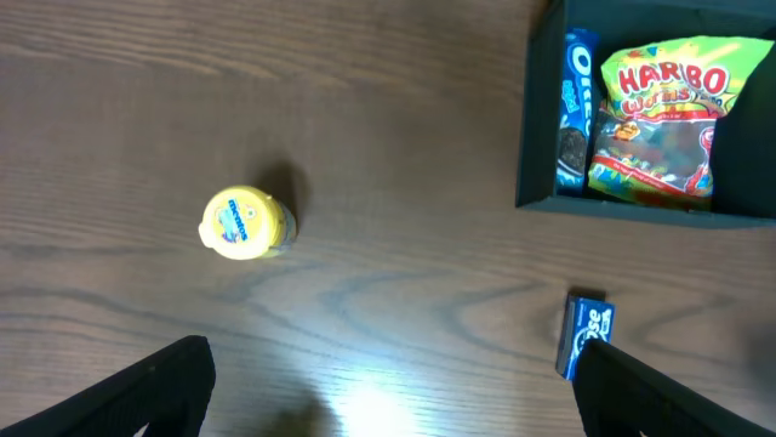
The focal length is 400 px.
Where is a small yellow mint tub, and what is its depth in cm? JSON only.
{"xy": [249, 223], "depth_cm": 29.4}
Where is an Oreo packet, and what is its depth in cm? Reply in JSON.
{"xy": [577, 113], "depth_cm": 35.7}
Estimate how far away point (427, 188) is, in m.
0.394
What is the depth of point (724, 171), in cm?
37.7
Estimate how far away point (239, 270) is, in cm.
38.1
